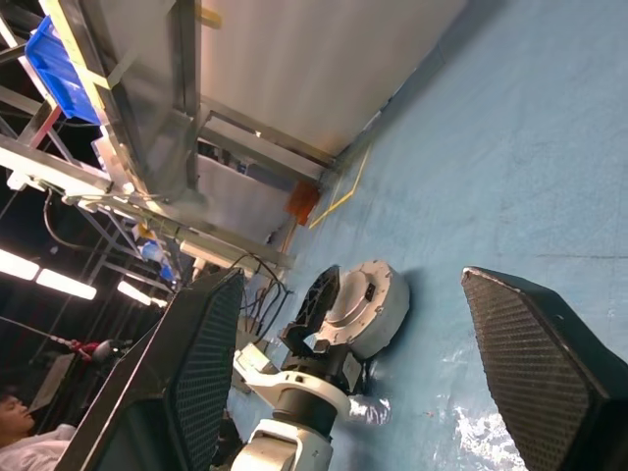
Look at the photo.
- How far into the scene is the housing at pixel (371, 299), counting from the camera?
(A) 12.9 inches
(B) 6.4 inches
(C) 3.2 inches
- A
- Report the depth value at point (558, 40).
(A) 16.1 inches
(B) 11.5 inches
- B
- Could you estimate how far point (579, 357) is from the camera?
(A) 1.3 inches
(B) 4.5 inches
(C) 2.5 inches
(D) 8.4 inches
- C
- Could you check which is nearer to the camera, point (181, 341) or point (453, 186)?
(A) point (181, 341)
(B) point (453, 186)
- A
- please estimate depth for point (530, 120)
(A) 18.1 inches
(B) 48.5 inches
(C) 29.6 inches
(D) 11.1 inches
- D
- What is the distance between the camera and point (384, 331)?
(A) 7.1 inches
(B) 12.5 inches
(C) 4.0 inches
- B
